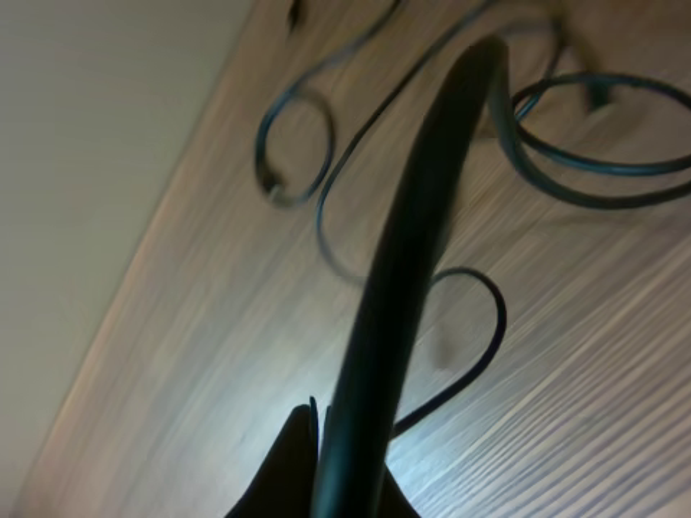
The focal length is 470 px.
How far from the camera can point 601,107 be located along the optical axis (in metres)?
0.349

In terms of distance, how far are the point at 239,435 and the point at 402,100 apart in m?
0.422

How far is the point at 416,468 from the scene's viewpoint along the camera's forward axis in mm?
427

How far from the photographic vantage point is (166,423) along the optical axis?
0.644 metres

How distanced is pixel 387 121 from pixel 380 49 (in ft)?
0.239

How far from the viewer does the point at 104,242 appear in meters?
0.657

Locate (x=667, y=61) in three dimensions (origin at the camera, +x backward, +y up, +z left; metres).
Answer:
(-0.326, 0.136, -0.220)

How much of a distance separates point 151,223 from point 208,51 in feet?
0.842

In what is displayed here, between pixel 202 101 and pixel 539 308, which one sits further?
pixel 202 101

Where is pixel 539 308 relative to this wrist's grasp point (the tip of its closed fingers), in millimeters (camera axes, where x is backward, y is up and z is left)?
(-277, -4, -155)

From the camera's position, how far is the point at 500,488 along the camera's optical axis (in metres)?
0.386

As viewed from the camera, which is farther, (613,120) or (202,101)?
(202,101)

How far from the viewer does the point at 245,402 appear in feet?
1.819

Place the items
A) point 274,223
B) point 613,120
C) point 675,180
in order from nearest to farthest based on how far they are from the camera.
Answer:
point 675,180 < point 613,120 < point 274,223

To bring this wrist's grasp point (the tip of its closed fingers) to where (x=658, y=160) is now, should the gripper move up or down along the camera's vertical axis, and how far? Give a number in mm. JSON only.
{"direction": "up", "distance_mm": 103}

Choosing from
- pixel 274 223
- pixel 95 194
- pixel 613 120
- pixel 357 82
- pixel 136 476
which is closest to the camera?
pixel 613 120

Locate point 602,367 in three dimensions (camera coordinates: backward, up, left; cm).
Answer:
(-34.6, -7.9, -18.7)

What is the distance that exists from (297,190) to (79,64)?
0.873 feet

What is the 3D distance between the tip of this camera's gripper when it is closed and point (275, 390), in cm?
45.4

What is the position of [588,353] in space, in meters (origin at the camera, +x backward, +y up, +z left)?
(-0.351, -0.070, -0.179)

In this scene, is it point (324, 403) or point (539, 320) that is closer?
point (539, 320)

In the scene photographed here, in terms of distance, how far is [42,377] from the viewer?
0.759 meters

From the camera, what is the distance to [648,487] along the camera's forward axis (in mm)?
329

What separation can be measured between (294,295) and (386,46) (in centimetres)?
27.1

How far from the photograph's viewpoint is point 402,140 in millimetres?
442

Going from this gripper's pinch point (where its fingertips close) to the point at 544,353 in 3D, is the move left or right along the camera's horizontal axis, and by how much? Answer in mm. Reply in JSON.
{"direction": "right", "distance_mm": 159}

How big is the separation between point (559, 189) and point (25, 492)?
3.661 feet
